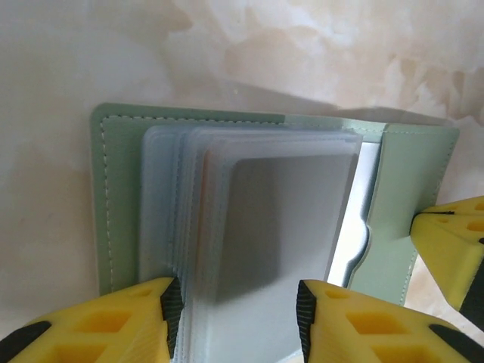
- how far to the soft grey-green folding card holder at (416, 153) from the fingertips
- 0.103 metres.
